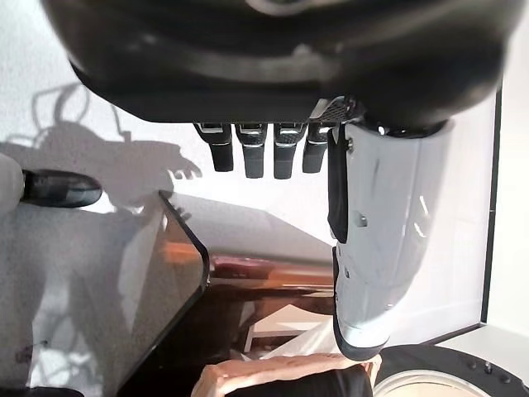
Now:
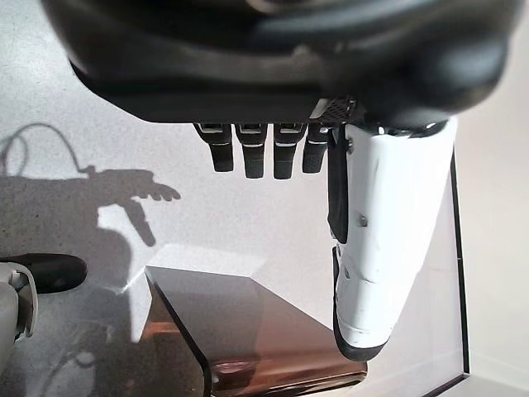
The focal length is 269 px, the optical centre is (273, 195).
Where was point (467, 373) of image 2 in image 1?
[484, 323]
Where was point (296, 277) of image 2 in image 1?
[313, 215]
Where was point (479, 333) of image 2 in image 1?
[503, 287]
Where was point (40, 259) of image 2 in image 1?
[57, 174]
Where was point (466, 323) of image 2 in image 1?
[490, 277]
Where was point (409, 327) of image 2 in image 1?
[428, 274]
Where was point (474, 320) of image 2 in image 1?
[500, 274]
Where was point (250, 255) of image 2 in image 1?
[266, 189]
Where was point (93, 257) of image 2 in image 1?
[108, 177]
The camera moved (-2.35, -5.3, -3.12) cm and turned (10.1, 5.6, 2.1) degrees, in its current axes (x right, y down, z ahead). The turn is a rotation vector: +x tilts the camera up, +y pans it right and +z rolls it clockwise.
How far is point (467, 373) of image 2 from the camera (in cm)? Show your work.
Same point in image 1: (484, 323)
Lens distortion: small
Without the rotation = (484, 323) rotated by (-10.1, -5.6, -2.1) degrees = (468, 367)
Parallax in y = 367 − 373 = -6 px, too small to triangulate
Depth by eye ≈ 139.4 cm
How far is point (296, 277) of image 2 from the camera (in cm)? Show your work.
Same point in image 1: (313, 215)
Lens distortion: small
Without the rotation = (313, 215) rotated by (-10.1, -5.6, -2.1) degrees = (289, 262)
Parallax in y = 262 − 277 = -15 px
Pixels from centre = 262 − 195 = 67 px
Depth = (focal length × move down − pixels from centre × move ahead) / parallax = (269 × (-5.3) − 67 × (-3.12)) / (-15) = (-1425.7 − (-209.04)) / (-15) = -1216.66 / (-15) = 81.1 cm
